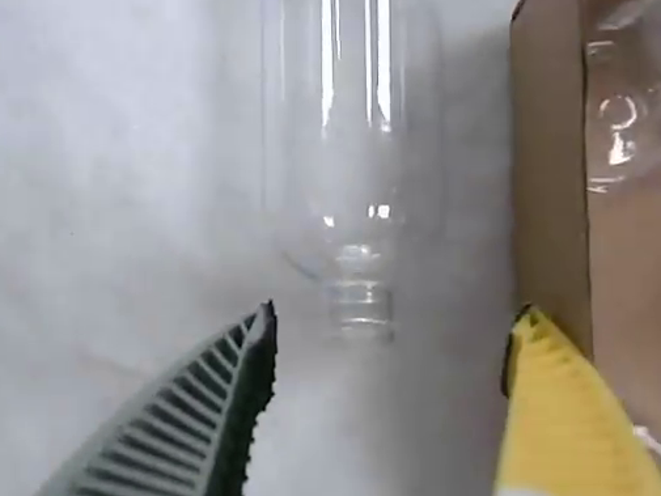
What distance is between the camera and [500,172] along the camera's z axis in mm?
163

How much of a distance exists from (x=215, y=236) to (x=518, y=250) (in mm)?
82

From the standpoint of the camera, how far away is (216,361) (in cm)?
10.9

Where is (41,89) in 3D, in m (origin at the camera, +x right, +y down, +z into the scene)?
(-0.082, -0.045, 0.166)

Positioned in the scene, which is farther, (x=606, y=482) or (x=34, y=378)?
(x=34, y=378)

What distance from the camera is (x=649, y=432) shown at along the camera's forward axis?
0.517 feet

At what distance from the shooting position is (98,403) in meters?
0.157

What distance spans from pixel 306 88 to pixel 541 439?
11.2 centimetres

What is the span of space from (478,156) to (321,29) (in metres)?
0.057

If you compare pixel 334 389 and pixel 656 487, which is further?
pixel 334 389

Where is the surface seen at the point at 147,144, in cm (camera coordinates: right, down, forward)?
(-5.1, -2.9, 16.4)

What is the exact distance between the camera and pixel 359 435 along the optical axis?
0.156 metres

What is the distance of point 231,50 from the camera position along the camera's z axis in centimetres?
16.6

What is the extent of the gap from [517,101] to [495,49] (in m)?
0.018

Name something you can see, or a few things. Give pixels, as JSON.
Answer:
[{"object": "box wall", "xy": [550, 203]}]

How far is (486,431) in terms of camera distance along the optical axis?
157mm

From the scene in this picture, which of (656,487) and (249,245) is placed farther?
(249,245)

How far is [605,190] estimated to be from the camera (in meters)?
0.162
